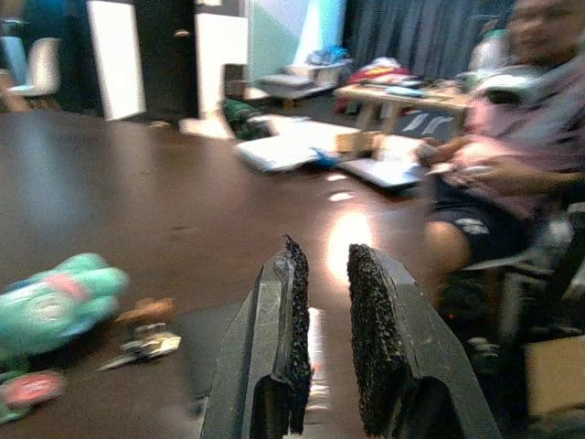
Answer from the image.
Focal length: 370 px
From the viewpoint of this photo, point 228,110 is 1.020 metres away.
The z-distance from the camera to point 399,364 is 0.069 metres.
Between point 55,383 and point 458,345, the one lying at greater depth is point 55,383.
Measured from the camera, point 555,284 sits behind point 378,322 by 0.835 metres.
